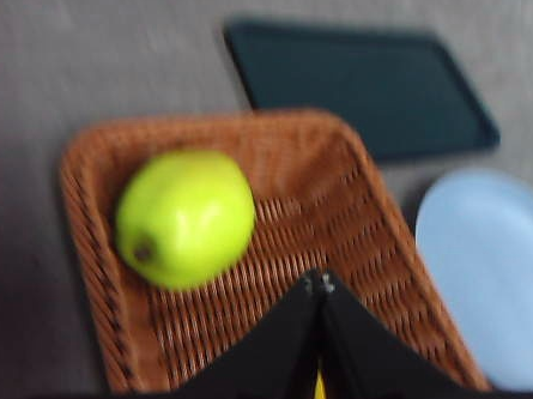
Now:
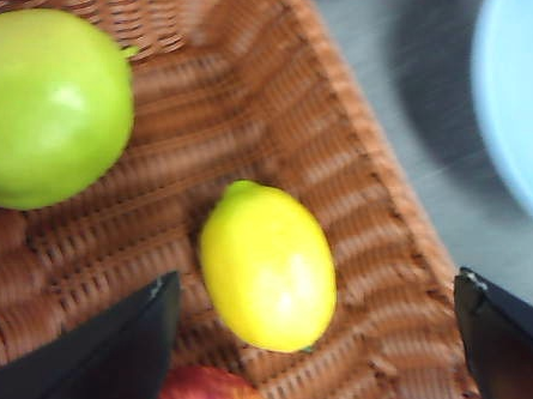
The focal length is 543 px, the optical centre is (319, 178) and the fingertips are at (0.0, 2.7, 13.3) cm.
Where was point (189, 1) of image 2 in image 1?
[285, 161]
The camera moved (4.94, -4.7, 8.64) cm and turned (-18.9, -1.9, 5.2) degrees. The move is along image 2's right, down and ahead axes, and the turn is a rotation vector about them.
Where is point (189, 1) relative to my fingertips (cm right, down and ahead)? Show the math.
Match in image 1: (285, 161)
Lens distortion: small
With the camera's turn undone = (285, 161) rotated by (18.9, 1.9, -5.2) degrees = (291, -24)
Disparity in x = 291 - 189 = 102 px
Pixels from centre = 291 - 319 = -28 px
Depth = (focal length * move right - pixels from centre * move ahead) / disparity = (543 * 4.94 - (-28) * 8.64) / 102 = (2682.42 - (-241.92)) / 102 = 2924.34 / 102 = 28.7 cm
Right of the camera = (x - centre x) * depth / focal length = (189 - 319) * 28.7 / 543 = -6.9 cm
Down from the camera = (y - centre y) * depth / focal length = (1 - 178) * 28.7 / 543 = -9.4 cm
From the fingertips = (right, down, depth) - fingertips = (-6.9, -9.4, 28.7) - (0.0, 2.7, 13.3) = (-6.9, -12.1, 15.4) cm
If I closed now, would that point be between the fingertips? no
